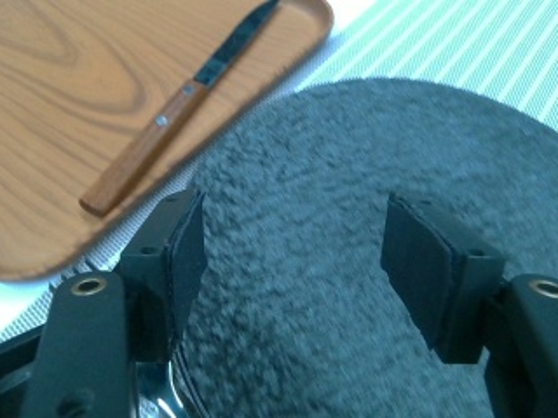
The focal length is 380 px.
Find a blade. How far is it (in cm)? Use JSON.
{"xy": [248, 28], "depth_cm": 25.6}
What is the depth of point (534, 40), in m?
0.261
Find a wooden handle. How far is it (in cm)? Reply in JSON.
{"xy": [117, 180], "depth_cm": 18.7}
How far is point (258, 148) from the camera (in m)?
0.190
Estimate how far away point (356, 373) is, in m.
0.144
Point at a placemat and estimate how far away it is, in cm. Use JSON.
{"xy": [304, 347], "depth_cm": 14.8}
